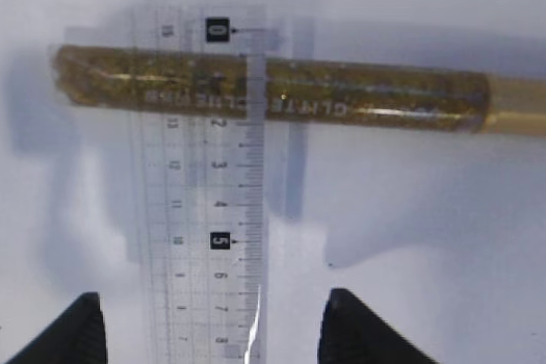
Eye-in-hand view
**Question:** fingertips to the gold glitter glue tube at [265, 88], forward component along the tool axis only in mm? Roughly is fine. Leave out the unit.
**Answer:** 17

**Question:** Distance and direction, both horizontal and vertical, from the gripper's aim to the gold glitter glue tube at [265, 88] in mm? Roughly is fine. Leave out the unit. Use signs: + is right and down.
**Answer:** [+13, -48]

